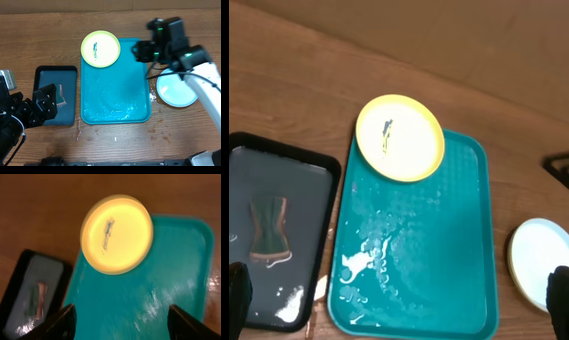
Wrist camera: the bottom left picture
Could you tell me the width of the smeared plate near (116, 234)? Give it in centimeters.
18.7
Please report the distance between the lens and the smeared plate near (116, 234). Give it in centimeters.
37.5
